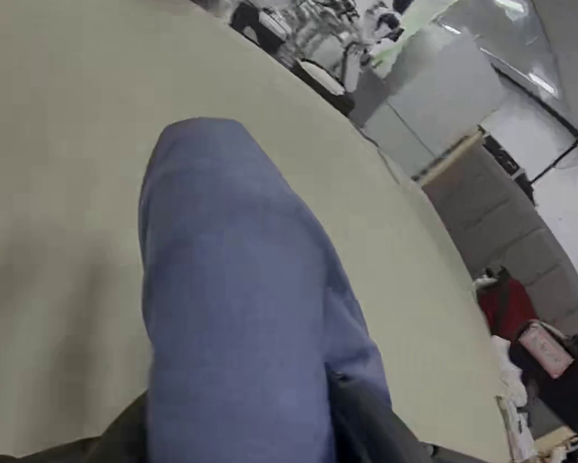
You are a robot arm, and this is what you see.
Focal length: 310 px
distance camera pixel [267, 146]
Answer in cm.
42.7
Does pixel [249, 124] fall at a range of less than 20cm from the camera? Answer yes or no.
No.
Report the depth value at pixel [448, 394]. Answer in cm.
39.2
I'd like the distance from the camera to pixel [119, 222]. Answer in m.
0.189
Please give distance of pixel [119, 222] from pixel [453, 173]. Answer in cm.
138.1
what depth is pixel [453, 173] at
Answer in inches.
49.5
